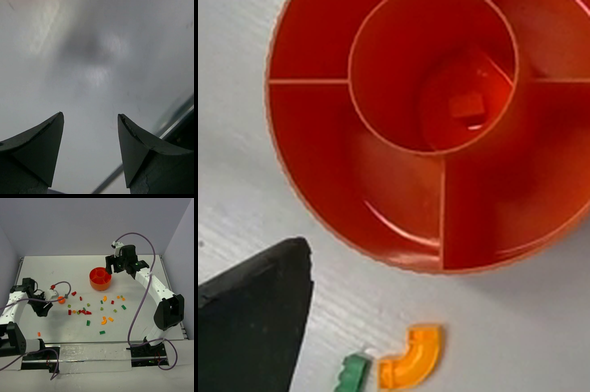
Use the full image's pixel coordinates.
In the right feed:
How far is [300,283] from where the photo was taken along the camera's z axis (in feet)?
0.49

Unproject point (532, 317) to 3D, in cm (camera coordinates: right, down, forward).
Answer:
(7.0, 6.1, 35.1)

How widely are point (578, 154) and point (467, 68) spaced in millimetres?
65

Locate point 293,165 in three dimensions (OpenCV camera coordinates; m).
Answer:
(-0.039, -0.012, 0.290)

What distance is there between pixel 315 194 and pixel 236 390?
180 mm

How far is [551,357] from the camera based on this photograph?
348mm

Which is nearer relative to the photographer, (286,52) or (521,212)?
(286,52)

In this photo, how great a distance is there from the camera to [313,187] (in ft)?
0.97

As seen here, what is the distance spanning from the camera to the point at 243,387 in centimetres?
11.9

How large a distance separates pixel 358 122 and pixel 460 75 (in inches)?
2.04

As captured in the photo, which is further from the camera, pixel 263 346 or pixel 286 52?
pixel 286 52

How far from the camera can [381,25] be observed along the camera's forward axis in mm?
263

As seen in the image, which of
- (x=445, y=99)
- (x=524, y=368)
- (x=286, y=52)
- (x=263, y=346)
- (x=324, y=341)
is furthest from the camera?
(x=324, y=341)

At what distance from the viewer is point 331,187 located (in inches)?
12.12

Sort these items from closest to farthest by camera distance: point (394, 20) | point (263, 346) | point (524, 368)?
point (263, 346) < point (394, 20) < point (524, 368)

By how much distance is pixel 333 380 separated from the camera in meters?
0.38

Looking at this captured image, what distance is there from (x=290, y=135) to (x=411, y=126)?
0.175 feet

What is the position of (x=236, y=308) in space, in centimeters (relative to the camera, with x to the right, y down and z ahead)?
(-2.4, 1.7, 11.5)

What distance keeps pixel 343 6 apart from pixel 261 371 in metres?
0.22

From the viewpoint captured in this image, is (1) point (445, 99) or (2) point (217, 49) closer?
(1) point (445, 99)

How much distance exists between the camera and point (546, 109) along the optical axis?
31.1 cm

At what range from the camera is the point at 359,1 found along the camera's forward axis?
31.8 centimetres

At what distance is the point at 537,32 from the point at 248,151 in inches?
6.65
